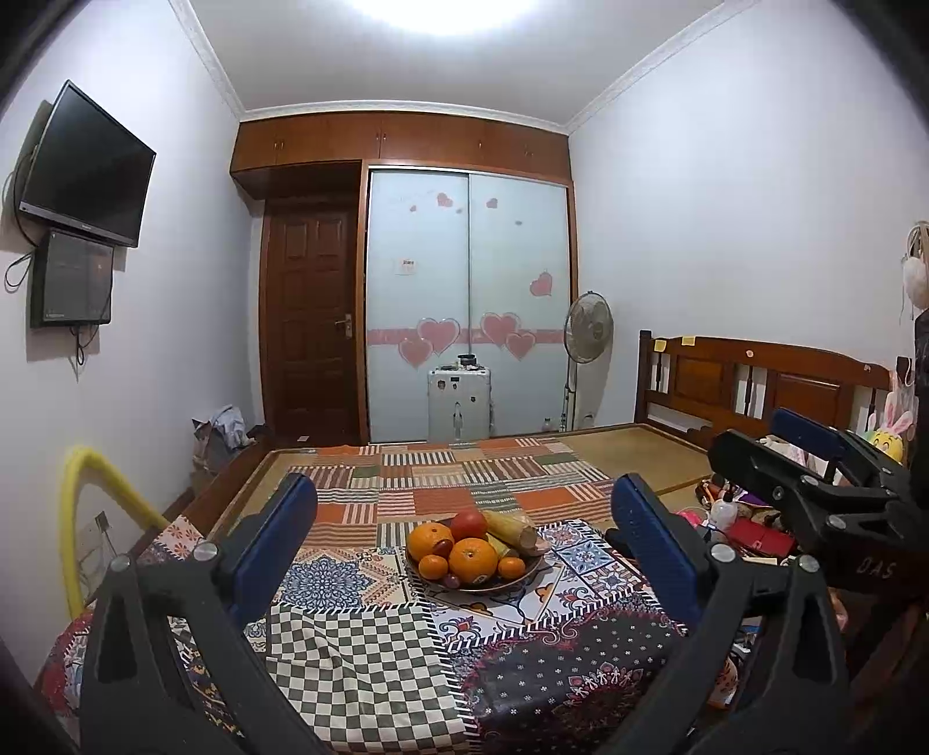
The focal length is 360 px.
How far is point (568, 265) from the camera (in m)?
2.504
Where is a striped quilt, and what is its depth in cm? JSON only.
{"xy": [464, 475], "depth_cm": 123.3}
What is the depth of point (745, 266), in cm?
110.2
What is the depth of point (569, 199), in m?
2.437
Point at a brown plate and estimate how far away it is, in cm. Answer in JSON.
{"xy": [531, 570], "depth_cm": 40.8}
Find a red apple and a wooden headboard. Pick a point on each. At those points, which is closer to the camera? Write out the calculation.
Red apple: pixel (469, 524), depth ≈ 45.1 cm
Wooden headboard: pixel (749, 383), depth ≈ 114.0 cm
Depths: 45.1 < 114.0
Answer: red apple
